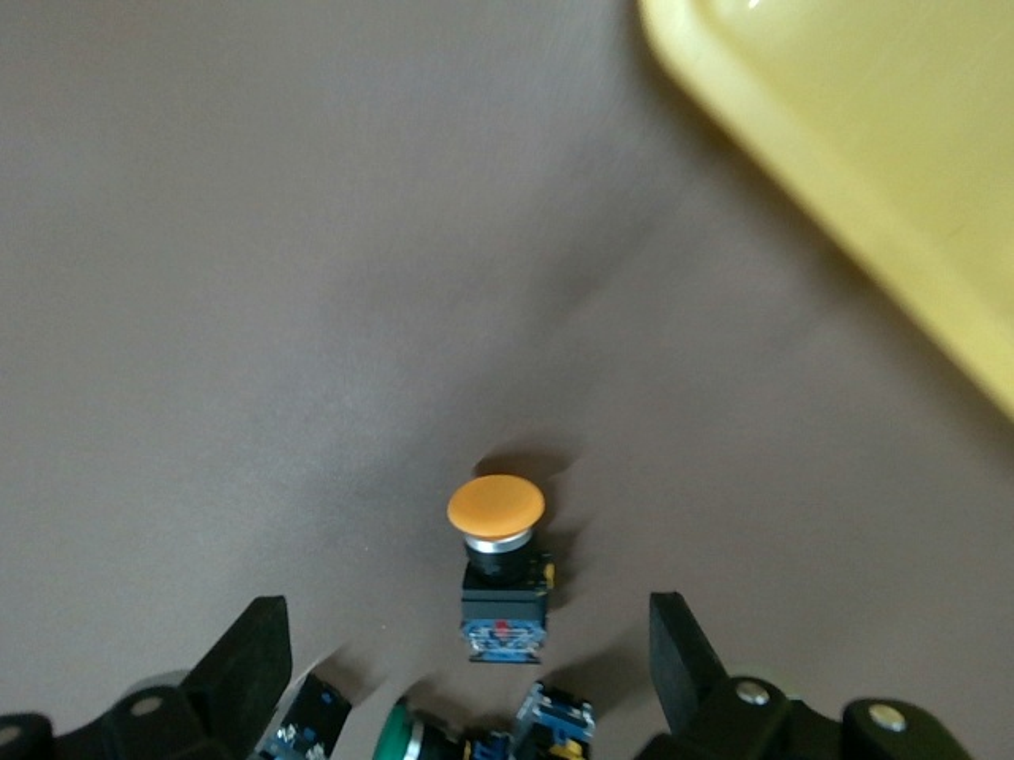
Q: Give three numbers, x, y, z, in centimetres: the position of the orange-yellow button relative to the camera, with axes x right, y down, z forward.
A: [-0.8, 5.0, 24.7]
